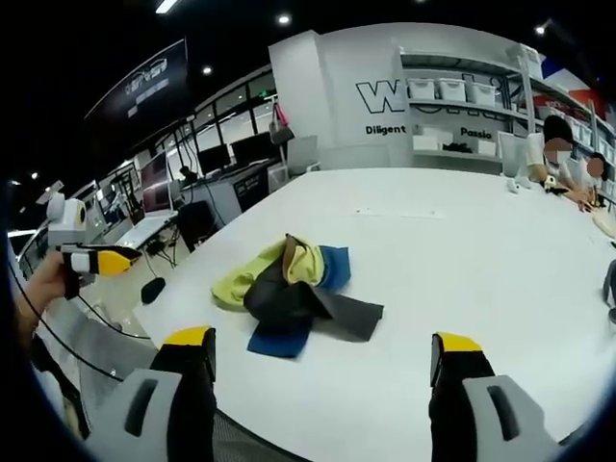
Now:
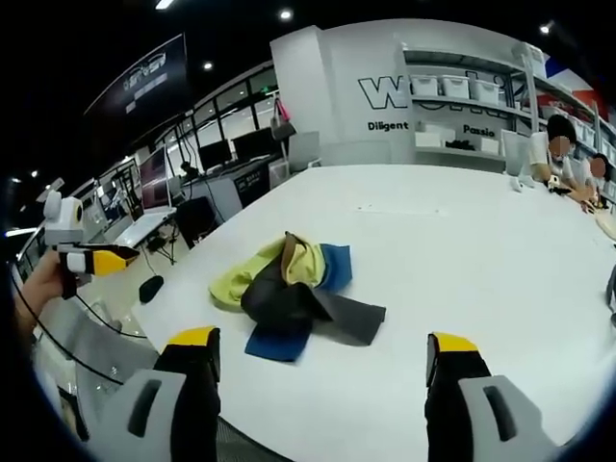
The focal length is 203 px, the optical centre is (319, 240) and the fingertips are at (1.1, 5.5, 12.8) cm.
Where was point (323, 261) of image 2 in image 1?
[323, 262]
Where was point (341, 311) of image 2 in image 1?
[340, 309]
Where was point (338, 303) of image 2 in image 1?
[338, 301]
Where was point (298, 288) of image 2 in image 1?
[299, 287]
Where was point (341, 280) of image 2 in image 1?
[339, 280]
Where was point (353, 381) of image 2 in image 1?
[353, 376]
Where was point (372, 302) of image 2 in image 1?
[370, 300]
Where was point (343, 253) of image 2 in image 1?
[341, 254]
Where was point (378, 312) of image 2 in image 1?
[376, 309]
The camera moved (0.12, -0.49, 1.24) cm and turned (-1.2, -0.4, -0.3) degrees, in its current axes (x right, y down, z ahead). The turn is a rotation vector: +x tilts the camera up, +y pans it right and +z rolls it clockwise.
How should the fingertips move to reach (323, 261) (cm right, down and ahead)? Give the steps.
Match in image 1: (323, 262)
Lens distortion: small
Corrected for the turn = (323, 262) rotated by (1.2, 0.4, 0.3) degrees = (324, 258)
Shift in y = 258 − 261 = -3 px, too small to triangulate
Depth ≈ 34.8 cm
Right of the camera = (x − centre x) × depth / focal length = (323 − 319) × 34.8 / 203 = 0.7 cm
Down from the camera = (y − centre y) × depth / focal length = (261 − 240) × 34.8 / 203 = 3.6 cm
From the fingertips = (right, down, depth) − fingertips = (0.7, 3.6, 34.8) − (1.1, 5.5, 12.8) = (-0.4, -1.9, 22.0) cm
Between the fingers? no
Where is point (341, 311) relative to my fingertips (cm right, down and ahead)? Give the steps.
Match in image 1: (340, 309)
Lens distortion: small
Corrected for the turn = (340, 309) rotated by (1.2, 0.4, 0.3) degrees = (341, 304)
Shift in y = 304 − 311 = -7 px, too small to triangulate
Depth ≈ 25.6 cm
Right of the camera ≈ 2.9 cm
Down from the camera ≈ 9.4 cm
From the fingertips = (right, down, depth) − fingertips = (2.9, 9.4, 25.6) − (1.1, 5.5, 12.8) = (1.8, 3.9, 12.8) cm
Between the fingers? no
